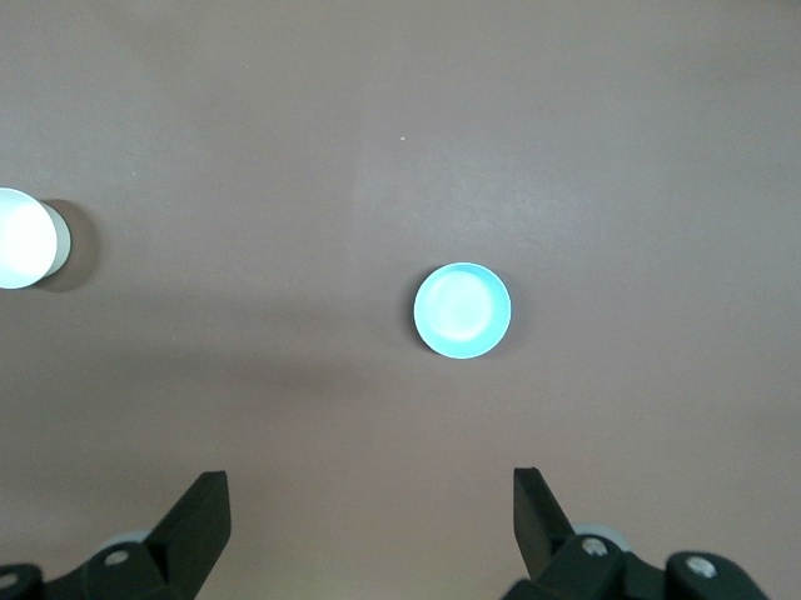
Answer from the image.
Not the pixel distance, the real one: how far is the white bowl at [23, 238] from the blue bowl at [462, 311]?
approx. 54.8 cm
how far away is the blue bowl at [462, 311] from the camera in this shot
approx. 63.0 cm
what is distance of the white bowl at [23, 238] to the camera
approx. 58.3 cm
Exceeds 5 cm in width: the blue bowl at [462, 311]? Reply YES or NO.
YES
